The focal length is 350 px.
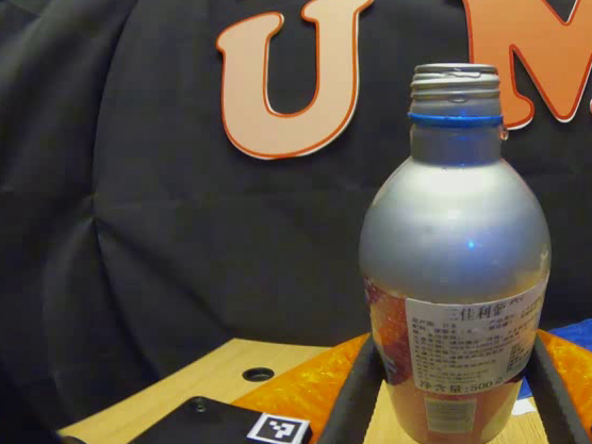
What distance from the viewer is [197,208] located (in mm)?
657

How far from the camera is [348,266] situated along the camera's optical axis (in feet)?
1.839

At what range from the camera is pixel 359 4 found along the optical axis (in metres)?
0.482

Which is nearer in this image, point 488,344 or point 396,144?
point 488,344

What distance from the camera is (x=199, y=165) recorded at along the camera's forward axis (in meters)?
0.647

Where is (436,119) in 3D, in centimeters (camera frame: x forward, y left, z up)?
(8.0, -3.5, 3.1)

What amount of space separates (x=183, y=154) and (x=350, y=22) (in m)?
0.422

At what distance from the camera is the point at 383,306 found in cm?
10.1

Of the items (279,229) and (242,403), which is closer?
(242,403)

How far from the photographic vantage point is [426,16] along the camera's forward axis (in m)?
0.434

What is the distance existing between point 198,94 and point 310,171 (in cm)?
32.8

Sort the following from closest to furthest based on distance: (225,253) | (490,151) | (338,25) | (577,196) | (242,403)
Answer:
(490,151)
(242,403)
(577,196)
(338,25)
(225,253)

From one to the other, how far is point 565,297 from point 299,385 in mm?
535

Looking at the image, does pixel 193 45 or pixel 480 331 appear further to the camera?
pixel 193 45

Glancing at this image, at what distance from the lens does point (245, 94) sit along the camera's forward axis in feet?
1.961

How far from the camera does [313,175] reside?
0.550 meters

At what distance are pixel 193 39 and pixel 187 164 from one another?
327mm

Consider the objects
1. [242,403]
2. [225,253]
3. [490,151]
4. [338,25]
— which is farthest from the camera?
[225,253]

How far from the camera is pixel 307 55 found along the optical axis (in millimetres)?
542

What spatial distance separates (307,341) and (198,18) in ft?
2.701

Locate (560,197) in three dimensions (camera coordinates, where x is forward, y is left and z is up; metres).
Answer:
(0.392, -0.387, 0.036)

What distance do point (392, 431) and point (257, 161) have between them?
1.654ft

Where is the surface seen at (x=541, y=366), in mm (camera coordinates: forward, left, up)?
(89, -79, -64)
